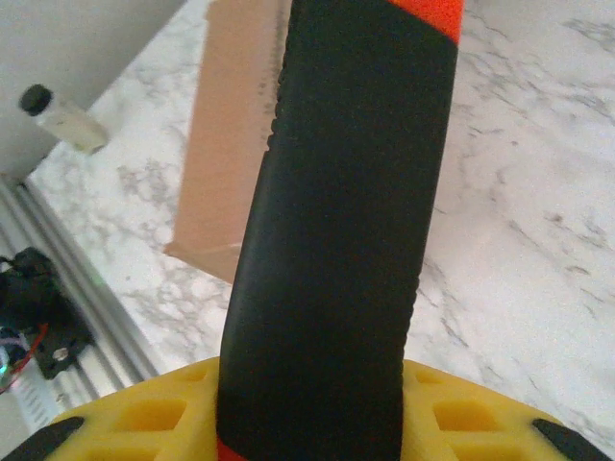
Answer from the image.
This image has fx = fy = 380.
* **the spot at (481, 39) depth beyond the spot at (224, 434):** 34.0 cm.
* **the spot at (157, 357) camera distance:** 40.6 cm.
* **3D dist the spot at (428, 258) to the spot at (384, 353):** 29.0 cm.
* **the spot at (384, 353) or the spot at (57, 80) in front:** The spot at (384, 353).
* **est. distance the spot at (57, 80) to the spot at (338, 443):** 76.4 cm.
